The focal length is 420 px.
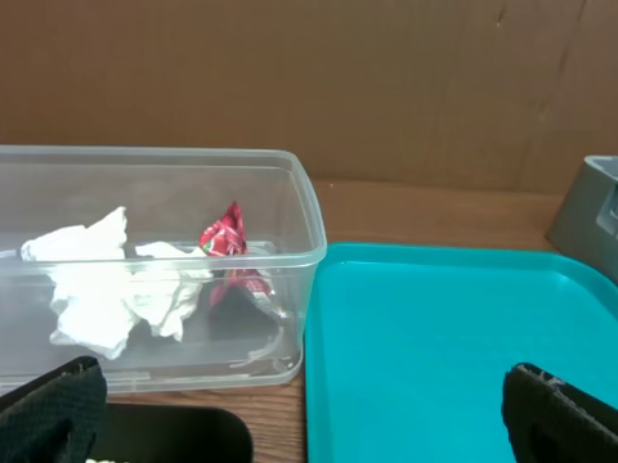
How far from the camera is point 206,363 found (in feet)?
0.973

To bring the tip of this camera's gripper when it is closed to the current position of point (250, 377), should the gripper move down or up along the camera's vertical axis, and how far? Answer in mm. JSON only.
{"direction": "down", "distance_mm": 68}

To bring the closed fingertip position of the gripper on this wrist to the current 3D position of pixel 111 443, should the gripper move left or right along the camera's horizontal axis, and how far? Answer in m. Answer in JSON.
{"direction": "left", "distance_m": 0.110}

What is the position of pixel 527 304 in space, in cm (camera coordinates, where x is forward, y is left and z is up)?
(39.2, -20.5, -6.9)

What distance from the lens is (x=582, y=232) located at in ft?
1.517

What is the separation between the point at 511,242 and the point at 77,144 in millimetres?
612

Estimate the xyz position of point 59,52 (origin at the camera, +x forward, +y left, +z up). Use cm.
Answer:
(54.8, 33.0, 23.8)

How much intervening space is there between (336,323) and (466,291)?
0.460 feet

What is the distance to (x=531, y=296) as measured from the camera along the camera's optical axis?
40.4 centimetres

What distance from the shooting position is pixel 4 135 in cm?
61.1

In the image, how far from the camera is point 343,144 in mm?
605

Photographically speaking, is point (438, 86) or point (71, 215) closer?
point (71, 215)

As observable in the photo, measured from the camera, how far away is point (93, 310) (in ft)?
0.850

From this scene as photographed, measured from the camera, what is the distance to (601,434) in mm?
66

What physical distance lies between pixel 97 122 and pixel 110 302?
43.3 centimetres

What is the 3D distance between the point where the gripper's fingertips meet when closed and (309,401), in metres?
0.189

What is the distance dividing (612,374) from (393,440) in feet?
0.639

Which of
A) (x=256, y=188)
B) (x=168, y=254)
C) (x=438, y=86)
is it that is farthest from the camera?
(x=438, y=86)

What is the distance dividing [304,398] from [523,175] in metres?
0.513

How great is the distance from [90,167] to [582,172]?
514mm

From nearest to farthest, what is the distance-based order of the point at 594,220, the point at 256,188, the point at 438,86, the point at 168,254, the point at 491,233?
the point at 168,254 < the point at 256,188 < the point at 594,220 < the point at 491,233 < the point at 438,86

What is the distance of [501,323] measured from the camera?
366mm

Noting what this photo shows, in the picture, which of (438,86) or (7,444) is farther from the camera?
(438,86)

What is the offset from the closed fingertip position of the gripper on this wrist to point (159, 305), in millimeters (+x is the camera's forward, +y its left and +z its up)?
(171, 95, -13)

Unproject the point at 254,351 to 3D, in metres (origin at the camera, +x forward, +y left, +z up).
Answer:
(0.308, 0.040, -0.089)

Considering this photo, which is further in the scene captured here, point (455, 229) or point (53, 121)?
point (53, 121)

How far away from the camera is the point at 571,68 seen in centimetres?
54.5
